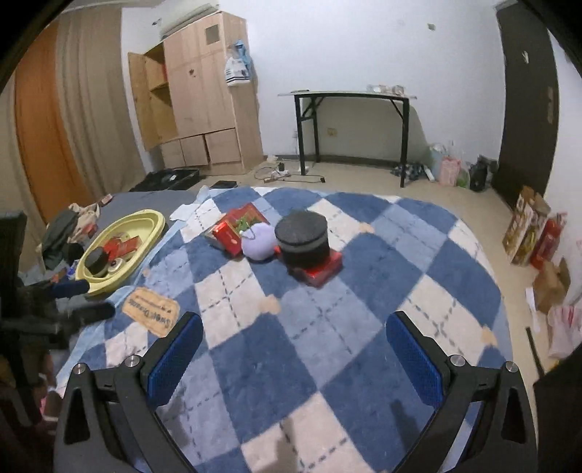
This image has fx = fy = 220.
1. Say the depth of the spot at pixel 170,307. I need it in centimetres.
30.6 cm
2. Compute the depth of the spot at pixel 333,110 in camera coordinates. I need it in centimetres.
165.5 cm
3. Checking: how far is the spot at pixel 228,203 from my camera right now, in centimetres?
51.4 cm
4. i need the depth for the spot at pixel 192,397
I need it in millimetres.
198 mm
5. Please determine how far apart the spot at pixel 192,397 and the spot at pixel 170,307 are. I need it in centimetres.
15.2 cm
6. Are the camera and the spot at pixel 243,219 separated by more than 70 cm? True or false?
false
